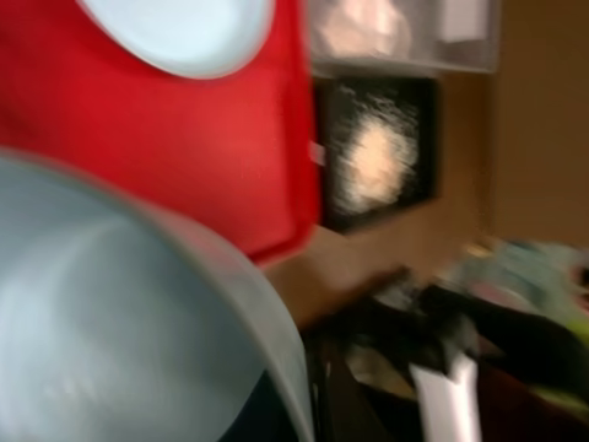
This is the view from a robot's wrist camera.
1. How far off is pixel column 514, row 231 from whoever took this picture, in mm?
869 millimeters
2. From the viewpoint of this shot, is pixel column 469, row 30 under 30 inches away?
Yes
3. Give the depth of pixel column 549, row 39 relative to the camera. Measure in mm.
746 millimeters
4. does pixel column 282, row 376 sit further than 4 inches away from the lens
No
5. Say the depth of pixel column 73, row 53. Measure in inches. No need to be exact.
11 inches
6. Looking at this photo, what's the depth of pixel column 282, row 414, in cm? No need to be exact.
6 centimeters
